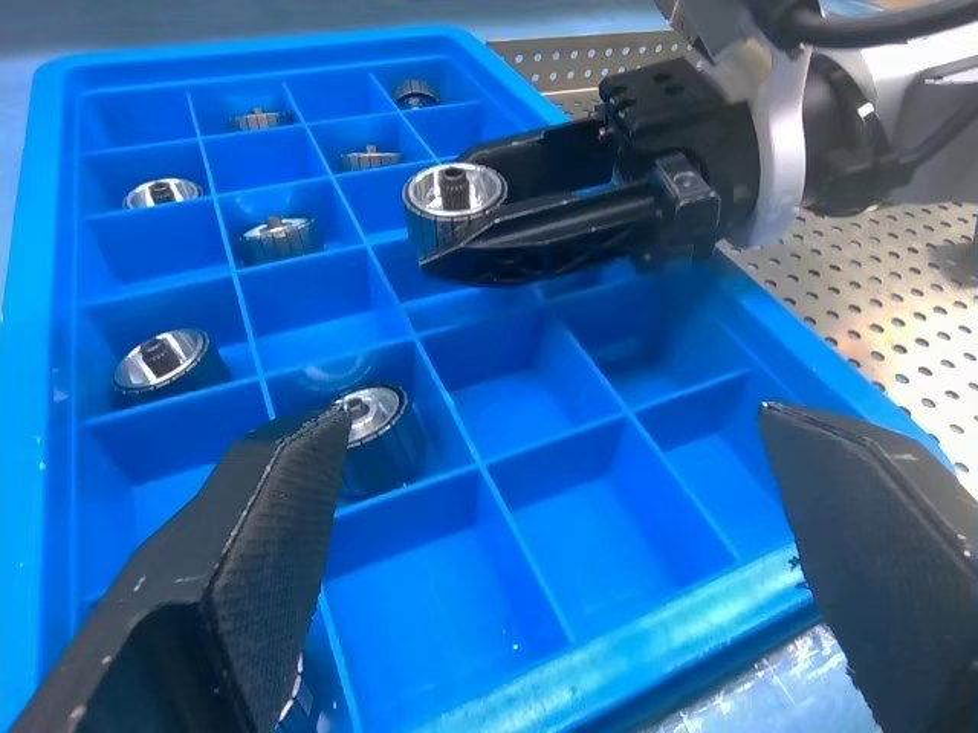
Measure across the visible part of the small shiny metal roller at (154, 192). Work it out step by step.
Actual size: about 3.3 cm
Edge pixels: (126, 197), (199, 185)
Size in the image = sqrt((199 - 126)^2 + (197 - 185)^2) = 74 px
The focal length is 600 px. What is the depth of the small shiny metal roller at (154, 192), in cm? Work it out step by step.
Distance from the camera = focal length * actual size / size in the image = 600 * 3.3 / 74 = 26.8 cm
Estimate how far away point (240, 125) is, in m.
0.33
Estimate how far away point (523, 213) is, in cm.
19.3
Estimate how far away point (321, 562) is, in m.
0.09
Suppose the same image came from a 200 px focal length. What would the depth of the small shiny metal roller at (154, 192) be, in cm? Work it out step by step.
Distance from the camera = focal length * actual size / size in the image = 200 * 3.3 / 74 = 8.9 cm
